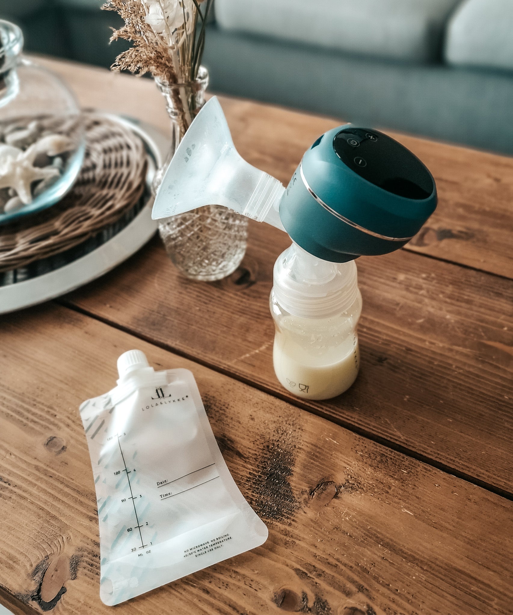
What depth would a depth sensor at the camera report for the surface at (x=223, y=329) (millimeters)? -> 696
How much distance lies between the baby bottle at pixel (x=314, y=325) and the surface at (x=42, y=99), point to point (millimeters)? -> 452
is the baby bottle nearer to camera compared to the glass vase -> Yes
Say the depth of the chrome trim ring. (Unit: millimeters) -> 482
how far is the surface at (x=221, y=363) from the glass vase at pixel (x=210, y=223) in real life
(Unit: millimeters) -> 123
